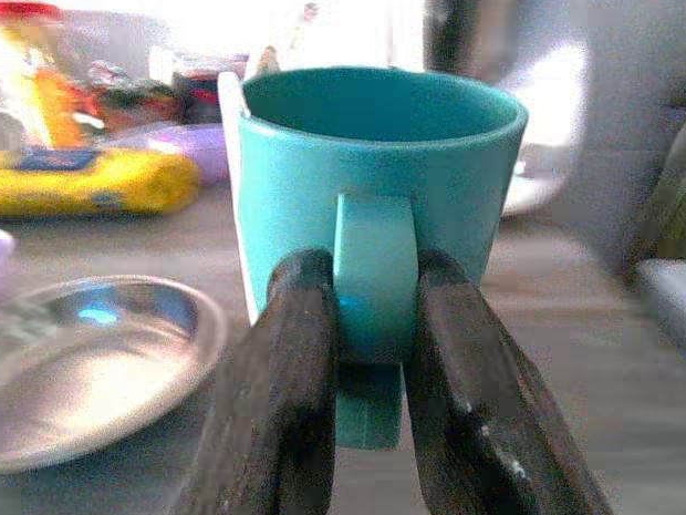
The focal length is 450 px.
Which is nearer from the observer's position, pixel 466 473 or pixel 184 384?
pixel 466 473

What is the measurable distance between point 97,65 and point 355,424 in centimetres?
87.7

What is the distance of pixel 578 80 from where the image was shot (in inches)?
18.66

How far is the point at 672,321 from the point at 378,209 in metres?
0.387

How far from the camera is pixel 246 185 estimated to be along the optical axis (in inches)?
4.29

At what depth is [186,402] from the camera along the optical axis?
0.252 metres

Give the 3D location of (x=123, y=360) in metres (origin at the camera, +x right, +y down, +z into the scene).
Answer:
(-0.138, 0.064, 0.281)

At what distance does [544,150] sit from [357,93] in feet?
1.203

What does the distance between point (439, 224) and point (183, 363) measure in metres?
0.215

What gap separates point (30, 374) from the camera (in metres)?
0.271

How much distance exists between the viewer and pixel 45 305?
0.301 metres

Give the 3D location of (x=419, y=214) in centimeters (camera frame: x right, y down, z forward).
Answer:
(1.6, -0.9, 9.5)

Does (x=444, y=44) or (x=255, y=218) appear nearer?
(x=255, y=218)

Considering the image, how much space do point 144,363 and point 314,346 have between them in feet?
0.815

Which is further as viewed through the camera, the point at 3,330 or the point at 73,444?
the point at 3,330

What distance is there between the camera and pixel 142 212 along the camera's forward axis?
518 millimetres

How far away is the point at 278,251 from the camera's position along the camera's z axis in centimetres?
10.9

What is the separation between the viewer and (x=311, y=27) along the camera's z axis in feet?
2.286

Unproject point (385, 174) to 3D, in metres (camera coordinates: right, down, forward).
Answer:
(0.008, -0.016, 0.088)

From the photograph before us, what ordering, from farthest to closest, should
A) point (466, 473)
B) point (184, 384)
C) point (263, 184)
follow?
point (184, 384), point (263, 184), point (466, 473)

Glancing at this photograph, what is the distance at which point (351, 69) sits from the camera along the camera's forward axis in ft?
0.507

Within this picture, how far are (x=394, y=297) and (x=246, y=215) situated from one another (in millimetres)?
55

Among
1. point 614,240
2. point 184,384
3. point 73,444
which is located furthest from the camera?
point 614,240
